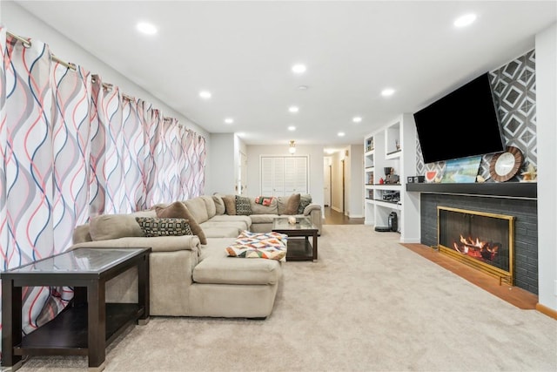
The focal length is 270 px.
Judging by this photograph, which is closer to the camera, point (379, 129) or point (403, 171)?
point (403, 171)

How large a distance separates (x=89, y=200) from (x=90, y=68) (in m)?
1.30

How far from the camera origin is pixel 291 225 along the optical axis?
14.5ft

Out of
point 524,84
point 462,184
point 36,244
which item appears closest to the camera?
point 36,244

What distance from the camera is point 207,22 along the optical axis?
219 centimetres

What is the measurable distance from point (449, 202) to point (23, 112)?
5032mm

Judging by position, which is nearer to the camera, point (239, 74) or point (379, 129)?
point (239, 74)

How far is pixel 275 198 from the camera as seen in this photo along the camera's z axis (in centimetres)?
649

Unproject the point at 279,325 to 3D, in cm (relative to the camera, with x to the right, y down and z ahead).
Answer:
(1, 108, 214)

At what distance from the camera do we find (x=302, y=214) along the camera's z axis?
6.04 meters

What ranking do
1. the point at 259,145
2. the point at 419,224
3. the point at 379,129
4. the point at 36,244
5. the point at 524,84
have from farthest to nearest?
the point at 259,145, the point at 379,129, the point at 419,224, the point at 524,84, the point at 36,244

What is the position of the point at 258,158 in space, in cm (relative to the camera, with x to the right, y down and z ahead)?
(-66, -94, 923)

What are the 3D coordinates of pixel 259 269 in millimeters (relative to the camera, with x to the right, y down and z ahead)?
(-150, 671, 2205)

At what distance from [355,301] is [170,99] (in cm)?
379

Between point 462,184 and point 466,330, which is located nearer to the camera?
point 466,330

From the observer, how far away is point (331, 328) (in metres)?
2.10

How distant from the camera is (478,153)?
11.1ft

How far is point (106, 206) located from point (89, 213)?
202mm

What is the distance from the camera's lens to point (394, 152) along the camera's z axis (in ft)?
18.5

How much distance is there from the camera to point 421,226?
5.13m

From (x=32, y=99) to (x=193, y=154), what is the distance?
3.64 m

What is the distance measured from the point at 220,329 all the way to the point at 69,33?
2.77m

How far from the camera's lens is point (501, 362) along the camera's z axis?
5.50 ft
